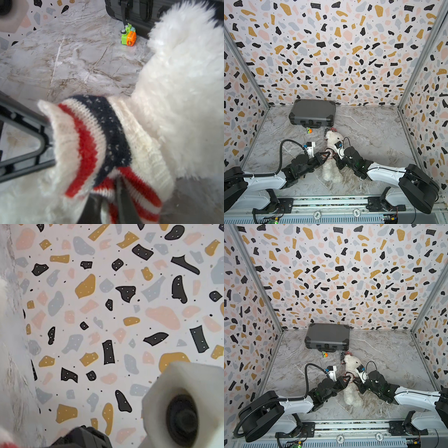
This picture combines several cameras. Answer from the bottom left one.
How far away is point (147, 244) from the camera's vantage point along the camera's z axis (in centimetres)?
78.0

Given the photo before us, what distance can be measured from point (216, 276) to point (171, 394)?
0.688 m

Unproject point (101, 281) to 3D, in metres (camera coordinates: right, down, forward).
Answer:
(-0.028, -0.123, 0.765)

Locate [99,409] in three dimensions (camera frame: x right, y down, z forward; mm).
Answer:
(-34, 160, 730)

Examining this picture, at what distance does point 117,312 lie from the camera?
2.494 feet

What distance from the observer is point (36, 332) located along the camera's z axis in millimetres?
741

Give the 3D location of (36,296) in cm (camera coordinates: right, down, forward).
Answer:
(-18.8, -9.6, 75.2)

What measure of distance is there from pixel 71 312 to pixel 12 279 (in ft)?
0.579

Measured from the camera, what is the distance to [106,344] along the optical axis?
74.9 cm

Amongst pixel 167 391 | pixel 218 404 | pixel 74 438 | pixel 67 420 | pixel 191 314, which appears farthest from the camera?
pixel 191 314

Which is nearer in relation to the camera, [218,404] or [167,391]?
[218,404]

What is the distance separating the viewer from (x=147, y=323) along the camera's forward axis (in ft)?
2.499

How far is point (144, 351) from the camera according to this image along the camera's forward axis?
754 mm

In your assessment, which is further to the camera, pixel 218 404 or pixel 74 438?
pixel 74 438

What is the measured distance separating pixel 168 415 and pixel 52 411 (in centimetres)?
62.4

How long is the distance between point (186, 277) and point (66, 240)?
285 millimetres

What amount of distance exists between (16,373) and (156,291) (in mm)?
387

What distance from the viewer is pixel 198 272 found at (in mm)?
781

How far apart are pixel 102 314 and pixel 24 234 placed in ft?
0.951

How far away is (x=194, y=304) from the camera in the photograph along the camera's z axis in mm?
773

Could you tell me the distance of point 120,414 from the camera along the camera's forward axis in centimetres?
73.3

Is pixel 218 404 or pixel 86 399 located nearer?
pixel 218 404

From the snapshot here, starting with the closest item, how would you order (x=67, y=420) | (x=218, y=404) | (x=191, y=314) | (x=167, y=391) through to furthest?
(x=218, y=404), (x=167, y=391), (x=67, y=420), (x=191, y=314)
